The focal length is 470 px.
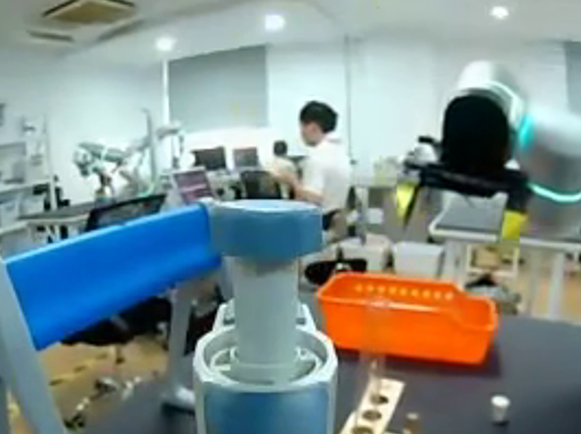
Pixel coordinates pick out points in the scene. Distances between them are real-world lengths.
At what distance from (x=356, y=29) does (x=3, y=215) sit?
4476 millimetres

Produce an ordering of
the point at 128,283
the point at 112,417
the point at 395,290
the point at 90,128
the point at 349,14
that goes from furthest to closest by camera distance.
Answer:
the point at 90,128 → the point at 349,14 → the point at 395,290 → the point at 112,417 → the point at 128,283

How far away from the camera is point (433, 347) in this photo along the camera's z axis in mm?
686

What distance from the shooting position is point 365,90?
5.517 m

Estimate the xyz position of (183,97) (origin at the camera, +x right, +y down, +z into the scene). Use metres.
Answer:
(-1.530, -1.788, 6.565)

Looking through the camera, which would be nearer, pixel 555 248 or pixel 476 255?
pixel 555 248

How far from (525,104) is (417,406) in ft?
1.418

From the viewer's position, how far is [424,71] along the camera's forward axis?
5239 mm

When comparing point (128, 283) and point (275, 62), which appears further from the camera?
point (275, 62)

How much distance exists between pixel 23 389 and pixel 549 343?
816 mm

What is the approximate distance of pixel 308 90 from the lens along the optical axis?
5.910 metres

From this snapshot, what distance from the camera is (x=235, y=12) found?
4.401 meters

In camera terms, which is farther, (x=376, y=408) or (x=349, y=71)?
(x=349, y=71)

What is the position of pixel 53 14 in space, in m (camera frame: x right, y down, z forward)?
(-2.151, -2.022, 3.711)

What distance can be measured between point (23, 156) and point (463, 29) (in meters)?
5.207

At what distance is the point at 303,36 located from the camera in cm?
563.8

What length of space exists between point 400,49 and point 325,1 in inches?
56.58

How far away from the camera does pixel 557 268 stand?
70.19 inches

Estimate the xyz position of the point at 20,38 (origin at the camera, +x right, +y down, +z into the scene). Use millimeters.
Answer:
(-2822, -2075, 4186)

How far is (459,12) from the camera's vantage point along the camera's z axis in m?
4.270

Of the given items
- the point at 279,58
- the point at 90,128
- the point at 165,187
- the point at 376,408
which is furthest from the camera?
the point at 279,58

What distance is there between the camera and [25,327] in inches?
10.23

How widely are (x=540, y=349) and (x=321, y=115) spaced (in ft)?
7.714
